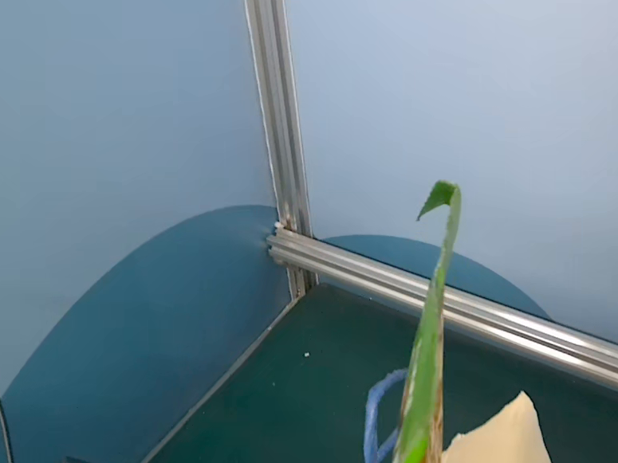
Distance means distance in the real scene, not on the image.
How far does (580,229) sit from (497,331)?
159mm

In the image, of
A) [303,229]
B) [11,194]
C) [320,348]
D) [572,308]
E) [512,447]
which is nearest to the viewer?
[512,447]

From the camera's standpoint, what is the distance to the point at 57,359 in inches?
22.28

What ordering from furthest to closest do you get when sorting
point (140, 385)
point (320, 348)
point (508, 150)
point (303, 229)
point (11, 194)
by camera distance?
point (303, 229) > point (320, 348) > point (140, 385) > point (508, 150) > point (11, 194)

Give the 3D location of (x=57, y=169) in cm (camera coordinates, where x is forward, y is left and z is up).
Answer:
(51.9, 22.2, 5.3)

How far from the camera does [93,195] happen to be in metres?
0.555

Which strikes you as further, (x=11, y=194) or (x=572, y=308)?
(x=572, y=308)

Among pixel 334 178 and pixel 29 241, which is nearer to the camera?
pixel 29 241

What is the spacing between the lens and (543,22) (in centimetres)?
47.5

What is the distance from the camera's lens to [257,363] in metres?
0.738

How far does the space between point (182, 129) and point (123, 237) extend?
0.417 ft

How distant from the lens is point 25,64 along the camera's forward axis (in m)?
0.475

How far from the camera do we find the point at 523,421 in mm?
286

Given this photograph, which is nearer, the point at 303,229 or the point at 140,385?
the point at 140,385

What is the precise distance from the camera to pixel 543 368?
66.7 cm

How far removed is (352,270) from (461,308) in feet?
0.528

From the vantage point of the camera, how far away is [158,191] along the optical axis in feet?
2.012

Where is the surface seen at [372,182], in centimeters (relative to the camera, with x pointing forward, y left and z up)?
(70.6, -8.9, 6.1)

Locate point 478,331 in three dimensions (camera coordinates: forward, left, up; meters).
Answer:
(0.651, -0.217, -0.116)

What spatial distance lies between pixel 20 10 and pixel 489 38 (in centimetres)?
41.2

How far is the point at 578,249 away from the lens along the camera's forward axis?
560mm

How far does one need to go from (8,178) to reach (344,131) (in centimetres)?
37.1

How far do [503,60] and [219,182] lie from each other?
0.359 metres
